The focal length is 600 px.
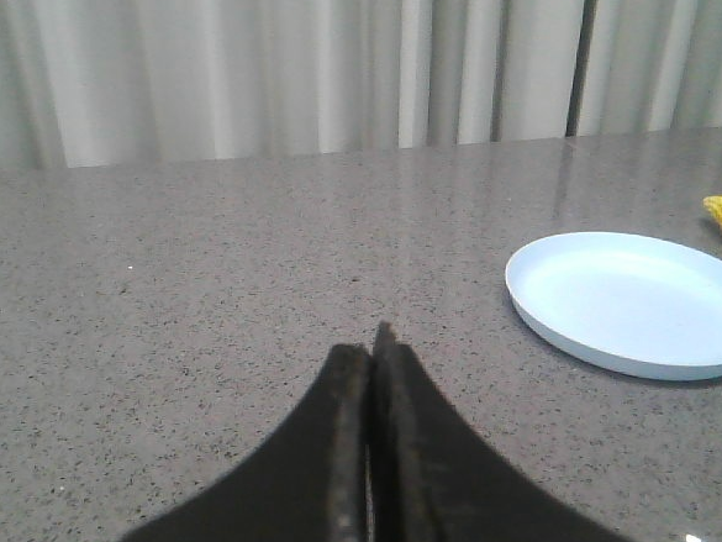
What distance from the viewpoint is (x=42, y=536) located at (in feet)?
0.951

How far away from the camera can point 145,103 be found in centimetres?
74.9

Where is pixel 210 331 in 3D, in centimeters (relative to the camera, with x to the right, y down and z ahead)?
(-10.6, 4.2, 43.2)

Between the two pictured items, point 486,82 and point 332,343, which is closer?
point 332,343

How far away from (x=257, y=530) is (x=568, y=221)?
572mm

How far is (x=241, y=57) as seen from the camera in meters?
0.730

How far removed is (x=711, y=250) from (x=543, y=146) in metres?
0.315

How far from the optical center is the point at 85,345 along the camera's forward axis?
1.382 ft

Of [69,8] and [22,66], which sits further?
[22,66]

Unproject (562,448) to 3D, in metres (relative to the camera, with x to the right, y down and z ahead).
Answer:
(0.109, 0.096, 0.330)

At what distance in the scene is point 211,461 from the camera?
32.7cm

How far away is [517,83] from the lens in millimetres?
831

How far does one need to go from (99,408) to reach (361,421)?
319mm

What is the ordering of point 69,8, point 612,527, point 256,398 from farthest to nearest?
point 69,8, point 256,398, point 612,527

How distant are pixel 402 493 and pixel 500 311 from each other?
0.382 meters

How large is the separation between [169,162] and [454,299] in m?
0.456

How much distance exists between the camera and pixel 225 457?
1.083 ft

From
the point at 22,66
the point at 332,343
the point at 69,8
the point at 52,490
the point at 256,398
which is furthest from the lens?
the point at 22,66

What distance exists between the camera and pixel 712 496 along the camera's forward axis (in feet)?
0.987

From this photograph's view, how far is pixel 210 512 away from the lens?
65 millimetres

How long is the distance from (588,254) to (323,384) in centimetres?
45.2

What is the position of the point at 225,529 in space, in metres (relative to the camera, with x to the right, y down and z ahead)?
(-0.013, 0.026, 0.062)

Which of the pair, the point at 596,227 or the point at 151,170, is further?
the point at 151,170
